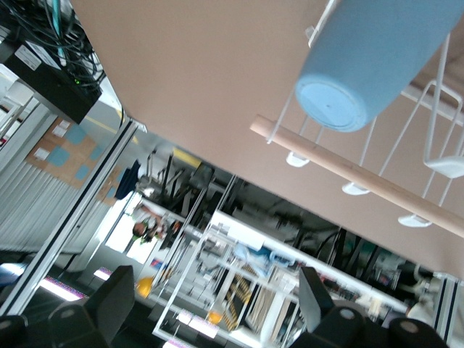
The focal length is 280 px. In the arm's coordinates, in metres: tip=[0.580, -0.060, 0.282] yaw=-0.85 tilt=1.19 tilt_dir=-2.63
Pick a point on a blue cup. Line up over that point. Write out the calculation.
Blue cup: pixel (373, 62)
Spot straight below the gripper: above the image
Offset right in the image ≈ 0.029 m
Offset up in the image ≈ 0.050 m (measured in the arm's xy plane; from this camera angle, the point appears below the landing spot)
Image right, in the arm's axes = (cos(yaw), sin(yaw)) = (cos(-0.85), sin(-0.85)) = (0.660, -0.751)
Image up, in the arm's axes = (-sin(yaw), cos(yaw)) = (0.751, 0.660)
Move = offset right · image right + offset up · image up = 0.029 · (0.660, -0.751) + 0.050 · (0.751, 0.660) = (0.057, 0.011) m
Goal = tip + move = (0.580, -0.060) + (0.057, 0.011) = (0.637, -0.049) m
Length of the move = √(0.057² + 0.011²) = 0.058 m
Lined up to begin with (within 0.02 m)? 0.058 ≥ 0.02, so no
